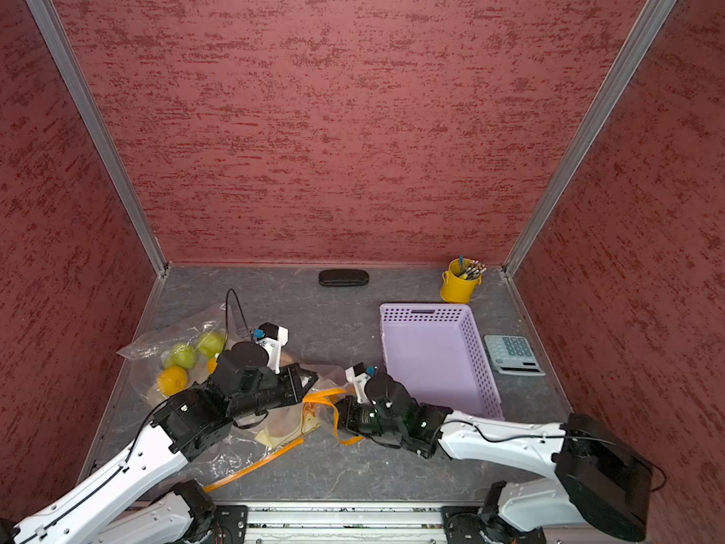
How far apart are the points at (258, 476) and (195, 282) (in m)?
0.65
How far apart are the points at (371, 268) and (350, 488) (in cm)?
68.9
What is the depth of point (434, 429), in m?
0.60
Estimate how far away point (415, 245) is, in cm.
119.2
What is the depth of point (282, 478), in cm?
81.5
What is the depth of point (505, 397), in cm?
94.3
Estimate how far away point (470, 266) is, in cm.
100.2
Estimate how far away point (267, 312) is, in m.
1.11
